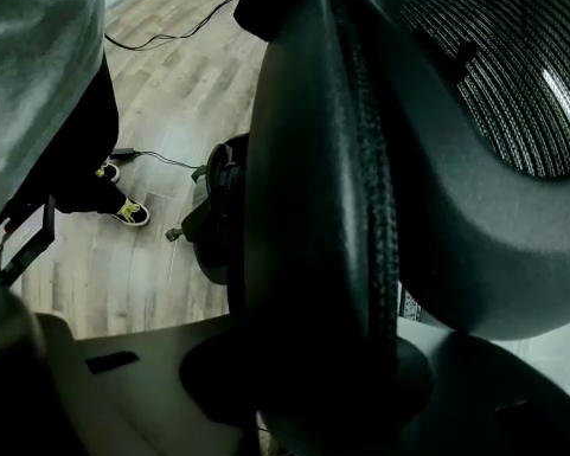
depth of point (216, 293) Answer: approximately 950 millimeters
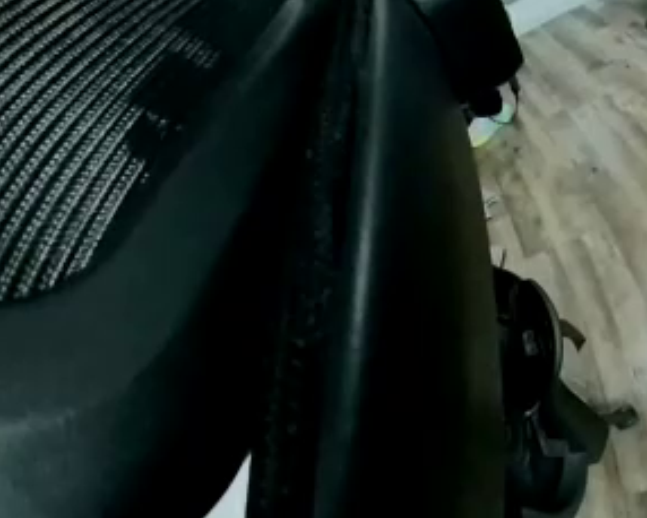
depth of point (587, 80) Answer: approximately 1236 millimeters
